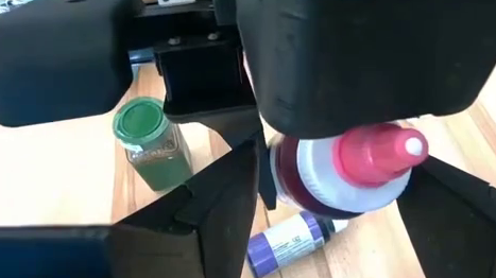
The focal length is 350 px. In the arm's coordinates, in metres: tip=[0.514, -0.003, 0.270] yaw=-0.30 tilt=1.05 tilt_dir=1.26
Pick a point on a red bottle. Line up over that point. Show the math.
Red bottle: pixel (341, 173)
Where the gripper would land: (325, 155)
Gap right in the image ~ 0.002 m
Gap up in the image ~ -0.013 m
Image right, in the arm's axes = (cos(yaw), sin(yaw)) = (cos(-0.30), sin(-0.30)) = (0.955, -0.296)
Image up, in the arm's axes = (-sin(yaw), cos(yaw)) = (0.296, 0.955)
Move = gap right * image right + gap up * image up = 0.002 * (0.955, -0.296) + (-0.013) * (0.296, 0.955) = (-0.002, -0.013) m
Target = tip + move = (0.514, -0.003) + (-0.002, -0.013) = (0.512, -0.016) m
Length of the move = sqrt((-0.002)**2 + (-0.013)**2) = 0.013 m
Lined up already (within 0.02 m)? 0.013 < 0.02, so yes
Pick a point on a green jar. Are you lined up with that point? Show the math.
Green jar: pixel (148, 135)
Where the gripper would land: (325, 155)
Gap right in the image ~ -0.121 m
Gap up in the image ~ 0.093 m
Image right, in the arm's axes = (cos(yaw), sin(yaw)) = (cos(-0.30), sin(-0.30)) = (0.955, -0.296)
Image up, in the arm's axes = (-sin(yaw), cos(yaw)) = (0.296, 0.955)
Move = gap right * image right + gap up * image up = -0.121 * (0.955, -0.296) + 0.093 * (0.296, 0.955) = (-0.088, 0.125) m
Target = tip + move = (0.514, -0.003) + (-0.088, 0.125) = (0.426, 0.122) m
Length of the move = sqrt((-0.088)**2 + 0.125**2) = 0.153 m
Lined up (within 0.02 m)? 0.153 >= 0.02, so no
